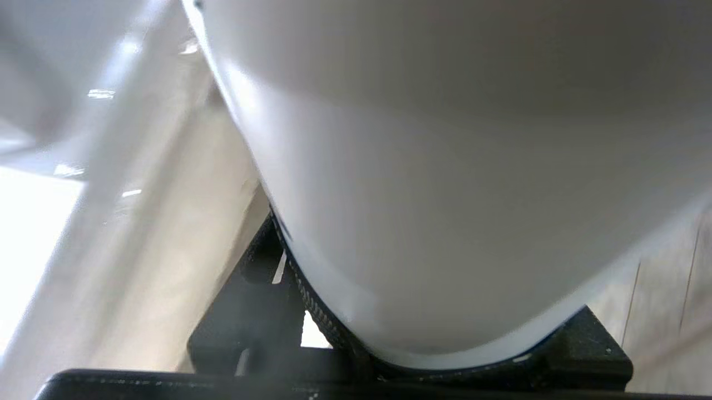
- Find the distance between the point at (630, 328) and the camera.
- around 53.0 cm
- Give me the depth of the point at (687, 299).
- around 54.0 cm
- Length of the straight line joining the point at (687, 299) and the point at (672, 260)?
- around 6.0 cm
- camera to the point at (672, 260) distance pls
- around 56.1 cm
